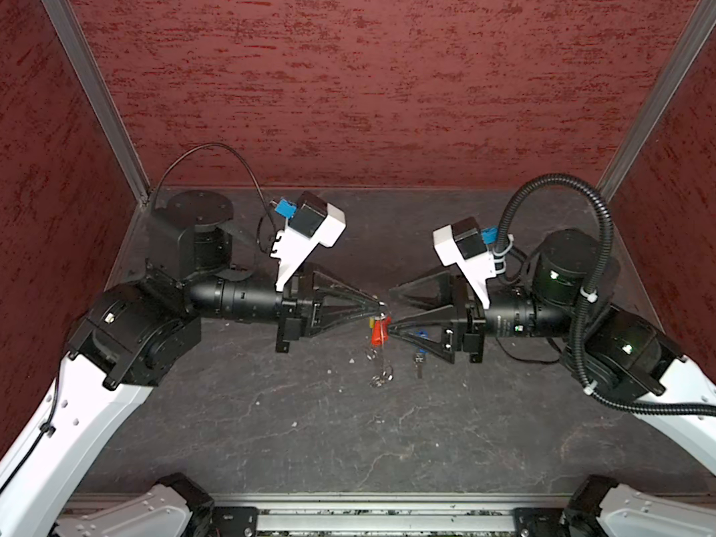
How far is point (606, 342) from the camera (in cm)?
47.2
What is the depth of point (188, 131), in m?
1.134
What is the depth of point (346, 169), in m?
1.223
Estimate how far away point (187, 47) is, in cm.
96.9
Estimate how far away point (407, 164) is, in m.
1.211
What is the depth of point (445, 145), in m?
1.153
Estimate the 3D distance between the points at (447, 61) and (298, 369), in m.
0.681
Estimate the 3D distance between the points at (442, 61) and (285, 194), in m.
0.503
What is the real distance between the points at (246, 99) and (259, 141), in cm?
11.8
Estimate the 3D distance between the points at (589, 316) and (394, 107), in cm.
71.9
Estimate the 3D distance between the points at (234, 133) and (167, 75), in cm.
18.6
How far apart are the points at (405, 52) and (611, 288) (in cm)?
67.5
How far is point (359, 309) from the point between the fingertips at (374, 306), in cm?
1.7
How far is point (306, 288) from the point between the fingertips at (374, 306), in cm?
8.9
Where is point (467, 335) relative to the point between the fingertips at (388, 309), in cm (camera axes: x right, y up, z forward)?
7.7, -1.8, -5.7
